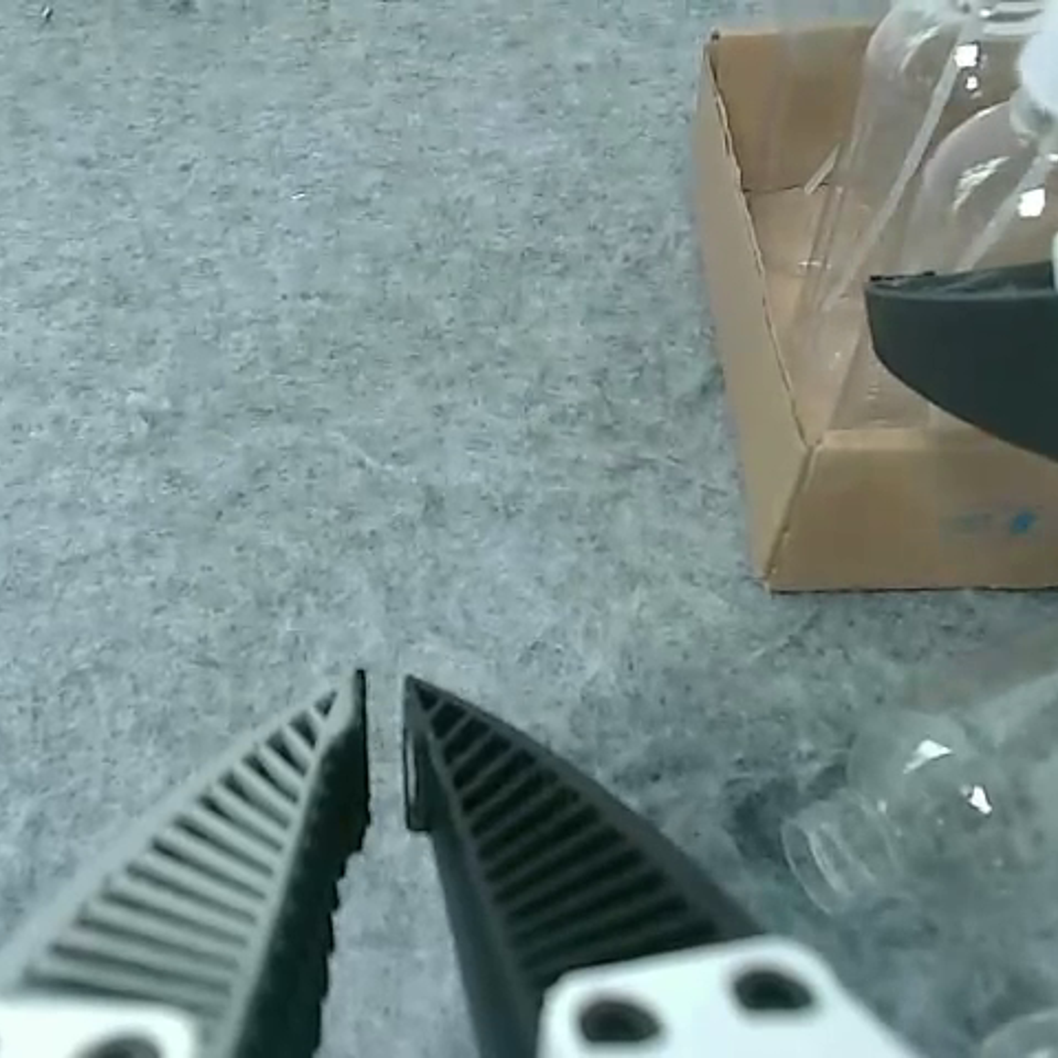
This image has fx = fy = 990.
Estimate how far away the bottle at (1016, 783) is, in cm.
20.1
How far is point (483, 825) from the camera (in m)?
0.10
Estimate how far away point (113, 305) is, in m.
0.30
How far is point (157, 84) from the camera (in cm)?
36.3
